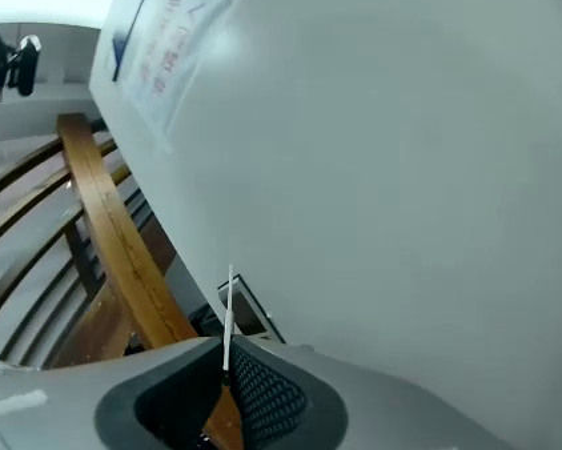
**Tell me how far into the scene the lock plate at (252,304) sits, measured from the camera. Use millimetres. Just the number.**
302

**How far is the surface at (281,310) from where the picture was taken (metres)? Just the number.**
0.285

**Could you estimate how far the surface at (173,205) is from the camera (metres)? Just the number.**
0.353

